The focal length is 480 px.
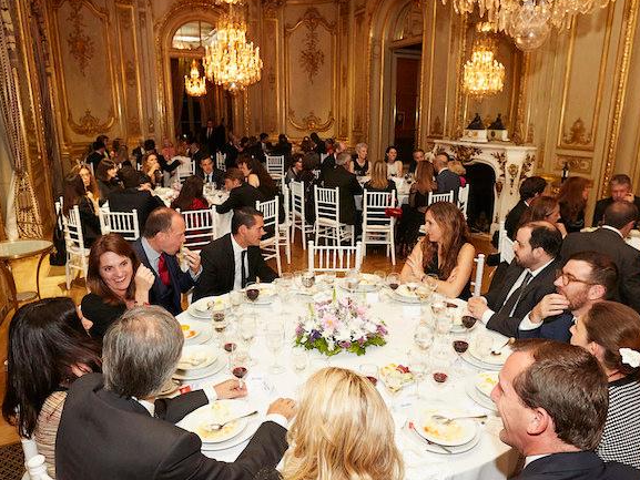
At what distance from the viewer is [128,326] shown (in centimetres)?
153

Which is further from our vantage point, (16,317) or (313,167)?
(313,167)

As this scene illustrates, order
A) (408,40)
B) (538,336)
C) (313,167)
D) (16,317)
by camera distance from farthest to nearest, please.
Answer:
(408,40), (313,167), (538,336), (16,317)

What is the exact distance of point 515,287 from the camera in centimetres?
295

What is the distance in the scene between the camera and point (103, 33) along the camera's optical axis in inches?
415

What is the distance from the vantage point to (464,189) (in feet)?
21.5

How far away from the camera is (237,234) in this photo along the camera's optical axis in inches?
136

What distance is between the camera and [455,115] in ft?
27.9

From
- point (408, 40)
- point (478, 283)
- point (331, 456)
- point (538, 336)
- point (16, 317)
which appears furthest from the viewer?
point (408, 40)

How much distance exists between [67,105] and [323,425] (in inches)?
426

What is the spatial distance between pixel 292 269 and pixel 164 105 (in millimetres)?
7095

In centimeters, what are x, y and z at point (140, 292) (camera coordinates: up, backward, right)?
(-30, -284, -105)

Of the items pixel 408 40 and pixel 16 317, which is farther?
pixel 408 40

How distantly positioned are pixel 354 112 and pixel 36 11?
668cm

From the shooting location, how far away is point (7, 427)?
10.4 ft

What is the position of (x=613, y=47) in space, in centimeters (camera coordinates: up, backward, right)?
(246, -600, 375)

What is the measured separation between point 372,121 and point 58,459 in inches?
416

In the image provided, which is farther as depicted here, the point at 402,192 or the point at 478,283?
the point at 402,192

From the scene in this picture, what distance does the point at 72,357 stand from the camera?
5.64 feet

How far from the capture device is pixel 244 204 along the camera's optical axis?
5472 millimetres

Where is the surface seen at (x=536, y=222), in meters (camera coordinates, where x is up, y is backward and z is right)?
(0.10, -2.71, 1.24)

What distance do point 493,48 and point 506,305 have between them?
6.76 metres

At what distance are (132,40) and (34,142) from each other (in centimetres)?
456
